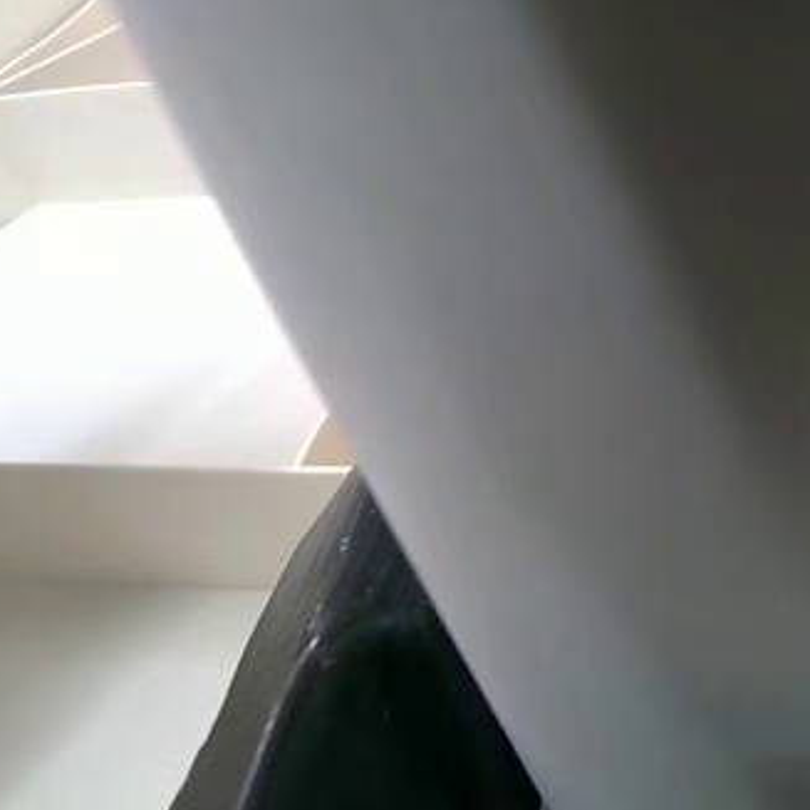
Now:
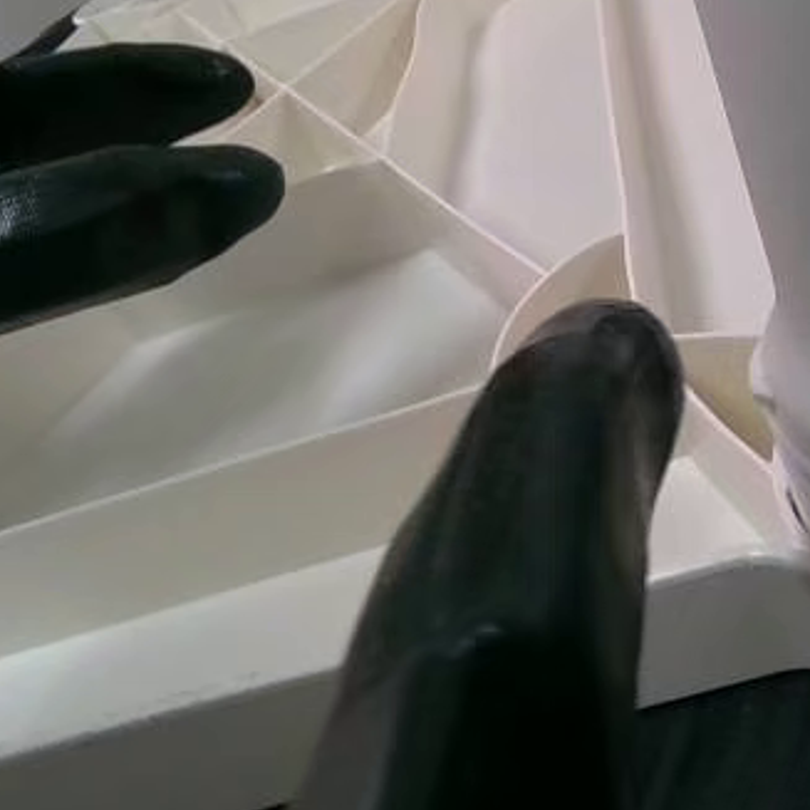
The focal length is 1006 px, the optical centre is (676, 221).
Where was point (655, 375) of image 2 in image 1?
on the gripper
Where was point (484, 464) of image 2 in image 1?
on the gripper
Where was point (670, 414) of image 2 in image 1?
on the gripper
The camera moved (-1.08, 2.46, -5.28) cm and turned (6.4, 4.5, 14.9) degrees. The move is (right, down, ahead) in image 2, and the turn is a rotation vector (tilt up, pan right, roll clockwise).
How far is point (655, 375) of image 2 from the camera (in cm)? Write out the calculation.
In image 1: it moves with the camera, so can't triangulate
Depth ≈ 9.2 cm
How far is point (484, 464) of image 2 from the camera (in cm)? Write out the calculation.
In image 1: it moves with the camera, so can't triangulate
Depth ≈ 6.9 cm
